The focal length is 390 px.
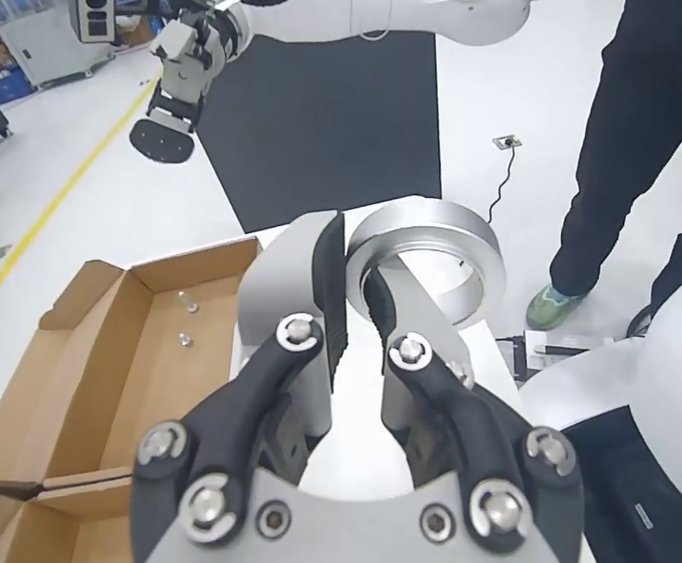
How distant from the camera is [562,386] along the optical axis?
75.0 cm

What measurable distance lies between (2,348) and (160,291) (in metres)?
1.61

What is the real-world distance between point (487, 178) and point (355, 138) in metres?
0.91

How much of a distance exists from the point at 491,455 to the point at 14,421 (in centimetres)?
75.5

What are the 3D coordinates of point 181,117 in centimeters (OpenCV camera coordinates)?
(-16.6, -17.0, 39.0)

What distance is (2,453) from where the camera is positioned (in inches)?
21.68

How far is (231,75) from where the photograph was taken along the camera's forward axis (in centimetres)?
103.5

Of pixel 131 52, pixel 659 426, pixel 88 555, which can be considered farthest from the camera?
pixel 131 52

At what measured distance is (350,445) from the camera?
1.375ft

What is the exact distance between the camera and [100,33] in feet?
1.13

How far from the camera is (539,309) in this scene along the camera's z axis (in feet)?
4.00

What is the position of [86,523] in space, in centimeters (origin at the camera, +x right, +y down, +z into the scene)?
(-27.4, 26.0, 42.3)

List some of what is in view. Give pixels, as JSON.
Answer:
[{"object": "ring", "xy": [433, 222]}]

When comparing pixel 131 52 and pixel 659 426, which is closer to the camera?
pixel 659 426

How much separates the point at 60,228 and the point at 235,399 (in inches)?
110.52

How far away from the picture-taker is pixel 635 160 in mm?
798

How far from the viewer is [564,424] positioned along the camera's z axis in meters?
0.70

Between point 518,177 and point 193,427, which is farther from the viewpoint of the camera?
point 518,177
